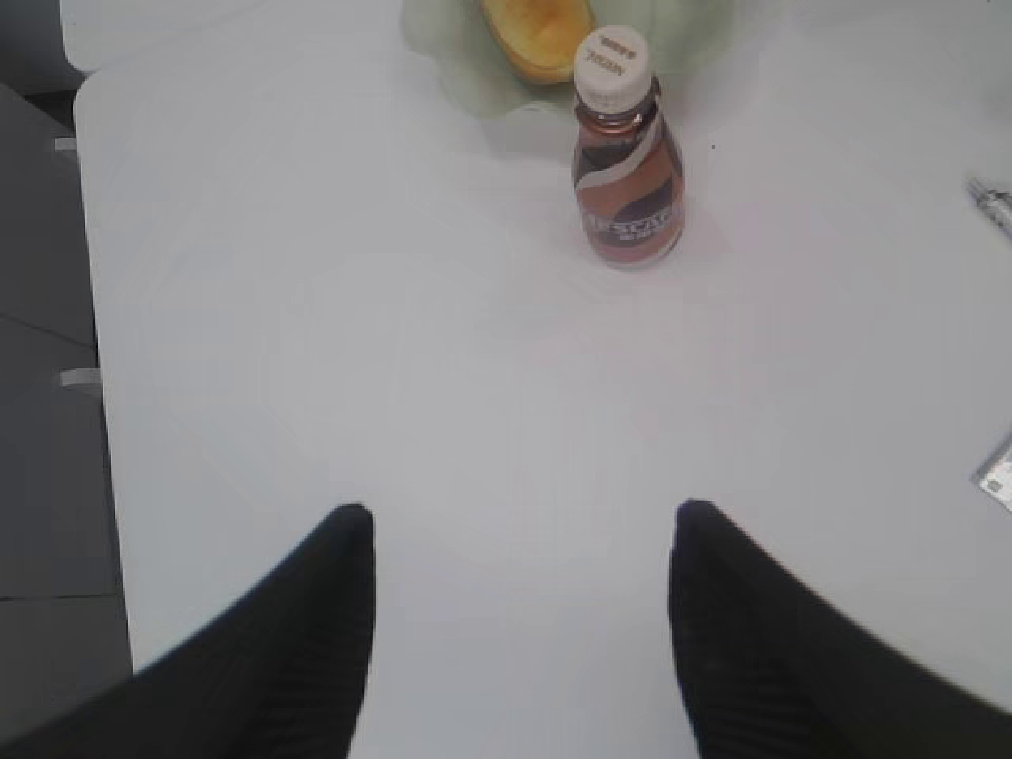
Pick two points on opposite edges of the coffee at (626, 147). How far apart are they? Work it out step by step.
Physical size ≈ 4.9 cm
Endpoints: (576, 147), (675, 147)
Size in the image = 675 - 576 = 99 px
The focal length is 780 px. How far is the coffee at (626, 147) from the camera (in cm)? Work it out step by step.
Distance = focal length · physical size / size in the image = 780 · 4.9 / 99 = 38.6 cm
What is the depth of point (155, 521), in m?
0.492
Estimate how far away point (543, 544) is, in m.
0.434
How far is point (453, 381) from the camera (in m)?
0.471
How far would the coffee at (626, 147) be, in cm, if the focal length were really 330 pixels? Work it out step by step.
Distance = focal length · physical size / size in the image = 330 · 4.9 / 99 = 16.3 cm
